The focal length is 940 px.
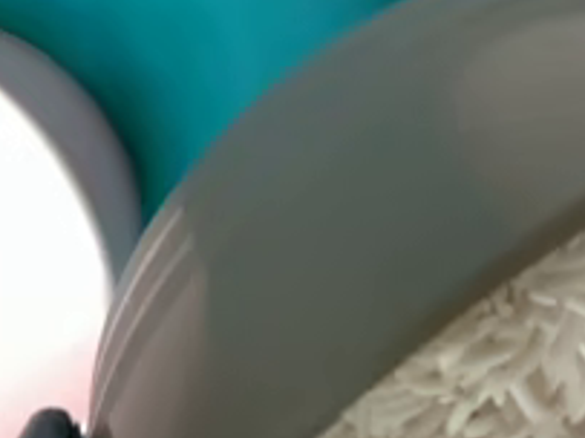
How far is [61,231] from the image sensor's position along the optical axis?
19.1cm

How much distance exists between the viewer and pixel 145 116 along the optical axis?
0.226m

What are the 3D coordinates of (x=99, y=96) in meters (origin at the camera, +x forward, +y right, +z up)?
(0.227, -0.048, 0.030)

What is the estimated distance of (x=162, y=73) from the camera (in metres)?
0.221

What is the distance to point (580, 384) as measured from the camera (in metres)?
0.124

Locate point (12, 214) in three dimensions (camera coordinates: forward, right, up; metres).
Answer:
(0.194, -0.059, 0.000)

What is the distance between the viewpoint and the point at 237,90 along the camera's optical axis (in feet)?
0.719

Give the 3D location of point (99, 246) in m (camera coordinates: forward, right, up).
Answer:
(0.191, -0.040, -0.006)

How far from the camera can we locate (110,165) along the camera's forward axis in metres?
0.213

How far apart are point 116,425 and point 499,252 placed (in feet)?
0.120

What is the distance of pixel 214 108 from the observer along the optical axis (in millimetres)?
222

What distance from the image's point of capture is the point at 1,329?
0.214 m

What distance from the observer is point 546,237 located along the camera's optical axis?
6.2 centimetres
